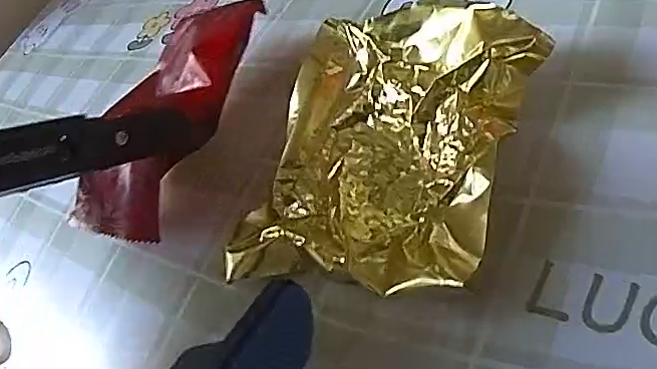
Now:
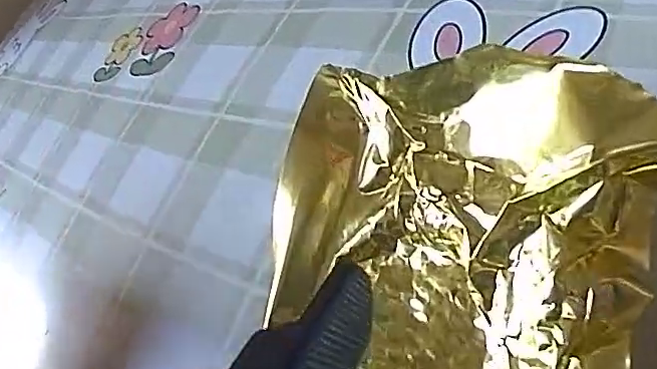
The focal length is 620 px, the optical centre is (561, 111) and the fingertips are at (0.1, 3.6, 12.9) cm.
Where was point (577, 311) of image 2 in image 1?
[470, 133]
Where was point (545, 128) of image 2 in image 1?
[461, 41]
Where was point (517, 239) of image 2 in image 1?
[439, 101]
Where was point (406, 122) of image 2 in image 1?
[379, 46]
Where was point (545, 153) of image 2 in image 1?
[457, 51]
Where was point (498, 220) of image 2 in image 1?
[428, 91]
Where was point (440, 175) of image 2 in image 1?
[398, 74]
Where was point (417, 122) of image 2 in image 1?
[386, 46]
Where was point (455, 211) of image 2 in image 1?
[406, 91]
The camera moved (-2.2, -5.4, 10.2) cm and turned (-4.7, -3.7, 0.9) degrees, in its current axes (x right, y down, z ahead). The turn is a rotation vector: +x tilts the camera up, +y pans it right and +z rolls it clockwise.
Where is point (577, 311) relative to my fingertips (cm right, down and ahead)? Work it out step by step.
Same point in image 1: (470, 133)
Lens distortion: small
With the camera's turn undone = (470, 133) rotated by (4.7, 3.7, -0.9) degrees = (511, 83)
Parallax in y = 83 - 311 = -228 px
Pixels from centre = 83 - 111 = -28 px
Depth = (focal length * move down - pixels from centre * move ahead) / parallax = (620 * (-5.4) - (-28) * 10.2) / (-228) = (-3348 - (-285.6)) / (-228) = -3062.4 / (-228) = 13.4 cm
Right of the camera: about 0.4 cm
Down from the camera: about 4.5 cm
From the fingertips = (right, down, depth) - fingertips = (0.4, 4.5, 13.4) - (0.1, 3.6, 12.9) = (0.3, 0.9, 0.5) cm
Is that point where the fingertips would close? yes
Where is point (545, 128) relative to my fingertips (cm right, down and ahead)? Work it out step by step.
Same point in image 1: (461, 41)
Lens distortion: small
With the camera's turn undone = (461, 41) rotated by (4.7, 3.7, -0.9) degrees = (499, -9)
Parallax in y = -9 - 128 = -137 px
Pixels from centre = -9 - 111 = -120 px
Depth = (focal length * move down - pixels from centre * move ahead) / parallax = (620 * (-5.4) - (-120) * 10.2) / (-137) = (-3348 - (-1224)) / (-137) = -2124 / (-137) = 15.5 cm
Right of the camera = (x - centre x) * depth / focal length = (545 - 561) * 15.5 / 620 = -0.4 cm
Down from the camera = (y - centre y) * depth / focal length = (128 - 111) * 15.5 / 620 = 0.4 cm
From the fingertips = (right, down, depth) - fingertips = (-0.4, 0.4, 15.5) - (0.1, 3.6, 12.9) = (-0.5, -3.2, 2.6) cm
Is that point where the fingertips would close? no
